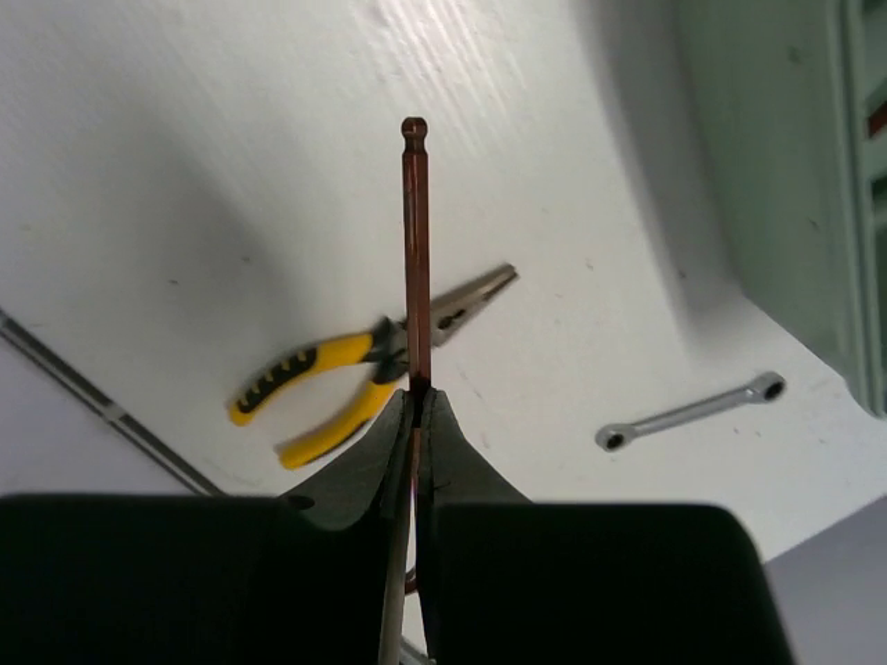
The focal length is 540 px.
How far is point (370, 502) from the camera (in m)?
0.07
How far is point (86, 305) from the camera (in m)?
0.25
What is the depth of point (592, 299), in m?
0.31
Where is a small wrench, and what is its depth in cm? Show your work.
Position in the image: (765, 388)
Edges: (598, 444), (785, 381)
Apparent size = √((785 − 598)² + (444 − 381)²) = 197 px
Physical size ≈ 14.1 cm
Distance from the camera = focal length × physical size ÷ apparent size = 540 × 14.1 ÷ 197 = 38.6 cm
